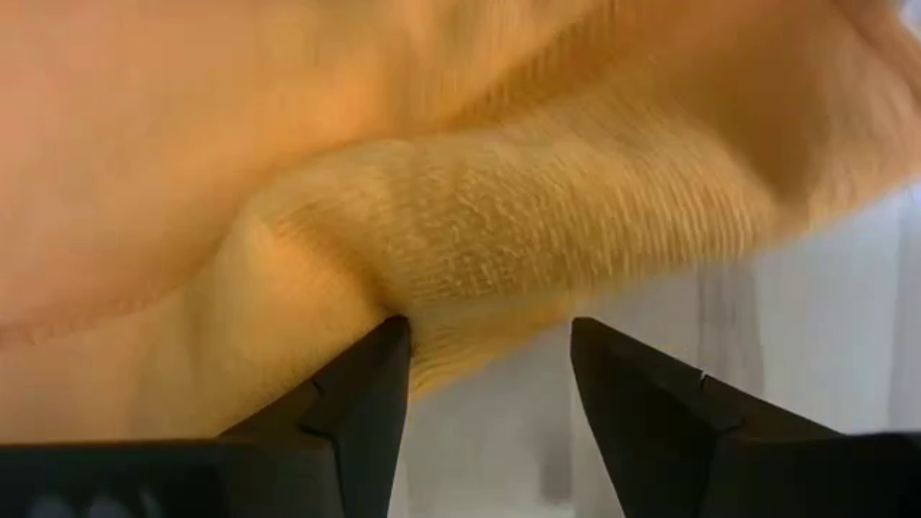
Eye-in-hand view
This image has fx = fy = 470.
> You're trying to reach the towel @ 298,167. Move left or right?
left
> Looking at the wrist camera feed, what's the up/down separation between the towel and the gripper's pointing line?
up: 39 millimeters
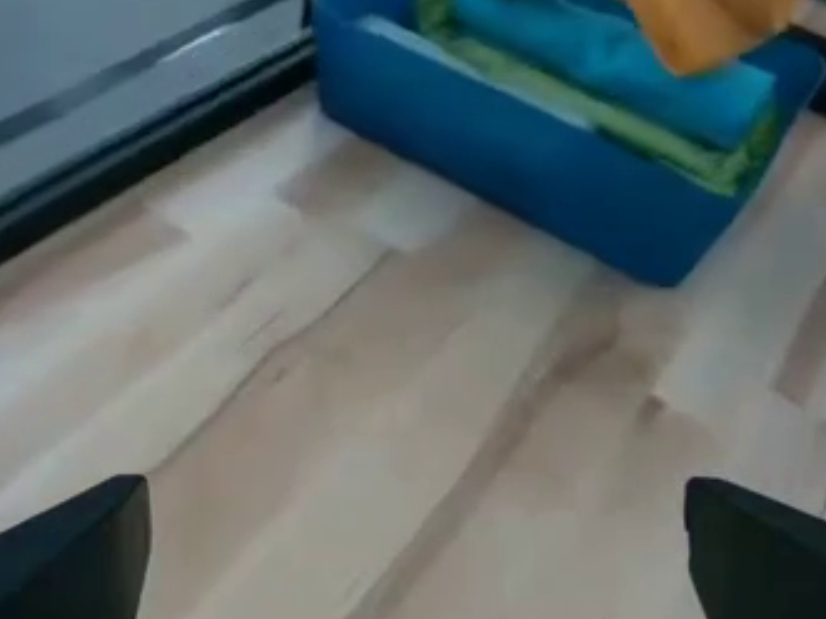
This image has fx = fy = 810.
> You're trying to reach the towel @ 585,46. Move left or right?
right
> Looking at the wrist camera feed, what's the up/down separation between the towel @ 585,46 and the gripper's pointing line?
up: 73 millimeters
